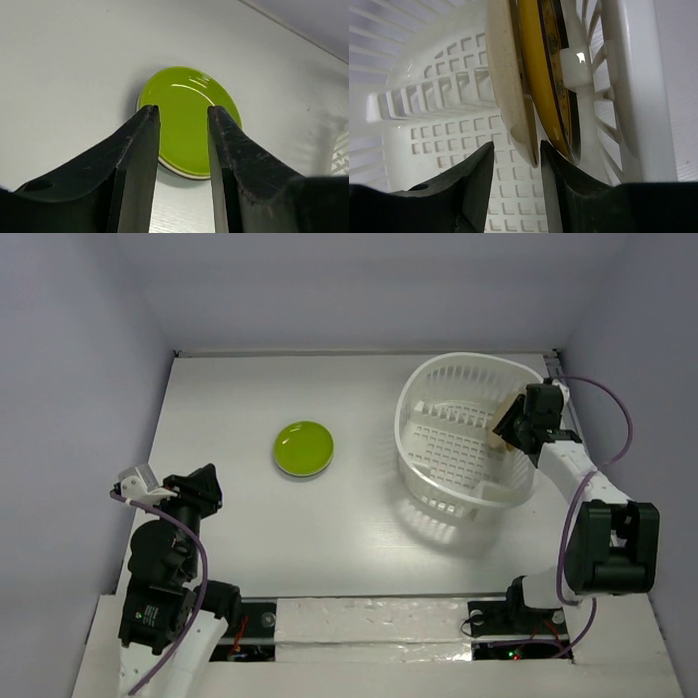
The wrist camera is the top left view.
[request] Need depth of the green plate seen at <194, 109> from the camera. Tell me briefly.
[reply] That's 0.526 meters.
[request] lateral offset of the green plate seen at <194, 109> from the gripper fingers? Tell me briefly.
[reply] 0.004 meters to the right, roughly.
